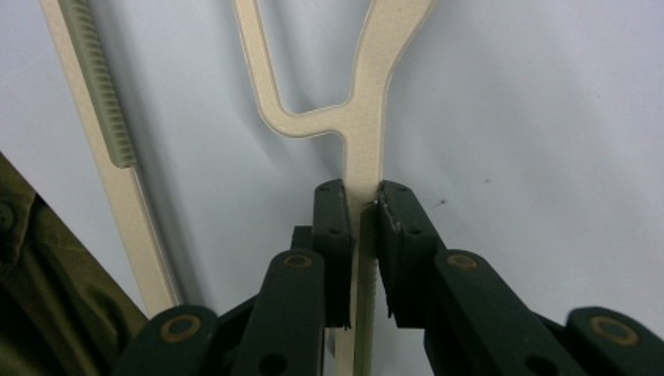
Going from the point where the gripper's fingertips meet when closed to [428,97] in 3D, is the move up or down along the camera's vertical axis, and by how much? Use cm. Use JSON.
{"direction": "up", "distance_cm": 3.7}

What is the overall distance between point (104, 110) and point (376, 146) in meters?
0.075

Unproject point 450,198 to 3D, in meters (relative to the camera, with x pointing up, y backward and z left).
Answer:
(-0.004, -0.122, -0.042)

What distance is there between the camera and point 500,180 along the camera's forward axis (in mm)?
120

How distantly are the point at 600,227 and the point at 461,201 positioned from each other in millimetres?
53

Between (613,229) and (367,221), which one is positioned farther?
(613,229)

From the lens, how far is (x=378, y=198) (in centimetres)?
8.9

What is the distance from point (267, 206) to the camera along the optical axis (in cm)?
12.3

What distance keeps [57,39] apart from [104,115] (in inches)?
0.85

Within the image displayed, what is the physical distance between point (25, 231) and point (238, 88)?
121mm

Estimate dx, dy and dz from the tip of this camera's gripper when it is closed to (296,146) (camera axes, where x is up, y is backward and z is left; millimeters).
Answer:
(21, -6, 21)

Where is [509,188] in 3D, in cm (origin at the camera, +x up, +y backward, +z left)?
(0.0, -12.1, -6.4)

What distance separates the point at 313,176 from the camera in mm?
120

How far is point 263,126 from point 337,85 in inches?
1.13

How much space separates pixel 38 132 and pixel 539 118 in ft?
0.571

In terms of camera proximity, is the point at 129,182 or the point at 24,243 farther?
the point at 24,243

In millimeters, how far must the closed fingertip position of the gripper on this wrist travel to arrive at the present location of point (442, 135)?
39

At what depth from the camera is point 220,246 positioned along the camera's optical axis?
12.6 cm

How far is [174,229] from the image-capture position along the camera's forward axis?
0.408 ft

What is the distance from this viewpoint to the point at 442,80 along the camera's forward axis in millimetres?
114

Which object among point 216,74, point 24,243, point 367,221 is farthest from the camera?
point 24,243

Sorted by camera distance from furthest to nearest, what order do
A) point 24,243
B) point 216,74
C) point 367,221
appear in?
1. point 24,243
2. point 216,74
3. point 367,221

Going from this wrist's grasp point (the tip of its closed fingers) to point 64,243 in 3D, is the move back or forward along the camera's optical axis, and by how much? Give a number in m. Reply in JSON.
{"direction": "forward", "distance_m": 0.043}

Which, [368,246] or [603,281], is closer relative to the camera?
[368,246]

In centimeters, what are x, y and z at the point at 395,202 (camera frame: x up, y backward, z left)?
(-0.4, -8.3, -1.6)

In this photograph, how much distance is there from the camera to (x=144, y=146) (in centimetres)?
11.8

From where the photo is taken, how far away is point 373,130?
0.085m
